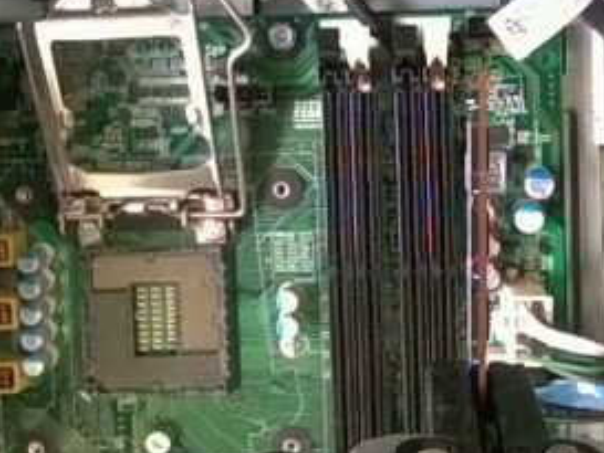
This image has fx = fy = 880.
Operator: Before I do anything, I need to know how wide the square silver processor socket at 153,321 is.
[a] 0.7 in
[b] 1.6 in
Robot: [b]
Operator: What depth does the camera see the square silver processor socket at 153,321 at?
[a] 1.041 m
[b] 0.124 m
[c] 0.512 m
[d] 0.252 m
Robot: [d]
